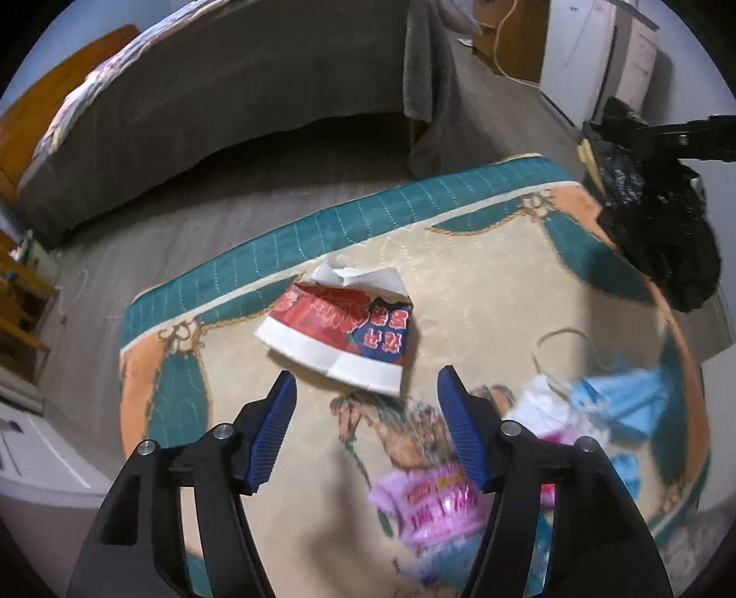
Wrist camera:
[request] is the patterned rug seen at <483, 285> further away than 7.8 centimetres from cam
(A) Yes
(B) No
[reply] A
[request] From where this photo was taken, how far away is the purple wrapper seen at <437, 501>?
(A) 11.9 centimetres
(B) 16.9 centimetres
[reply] A
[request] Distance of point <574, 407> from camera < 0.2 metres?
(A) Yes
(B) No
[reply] A
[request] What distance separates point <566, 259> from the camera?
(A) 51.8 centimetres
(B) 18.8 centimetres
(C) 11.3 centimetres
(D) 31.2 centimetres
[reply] B
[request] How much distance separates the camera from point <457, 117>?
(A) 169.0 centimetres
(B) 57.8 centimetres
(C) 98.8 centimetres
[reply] B
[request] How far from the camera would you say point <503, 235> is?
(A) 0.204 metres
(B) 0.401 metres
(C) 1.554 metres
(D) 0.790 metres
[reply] A
